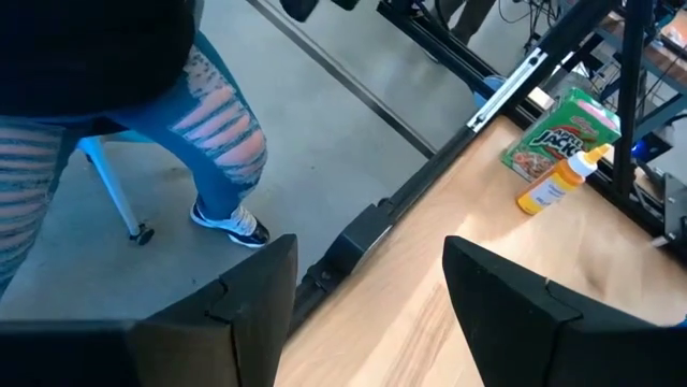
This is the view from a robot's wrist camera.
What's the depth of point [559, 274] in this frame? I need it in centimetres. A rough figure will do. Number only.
41

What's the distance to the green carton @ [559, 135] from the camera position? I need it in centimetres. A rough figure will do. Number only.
44

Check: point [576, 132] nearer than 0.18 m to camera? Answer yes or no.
no

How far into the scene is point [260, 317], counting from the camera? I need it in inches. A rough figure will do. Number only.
3

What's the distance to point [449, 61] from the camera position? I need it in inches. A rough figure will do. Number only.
24

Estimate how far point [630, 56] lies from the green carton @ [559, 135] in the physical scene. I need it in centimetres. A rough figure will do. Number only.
15

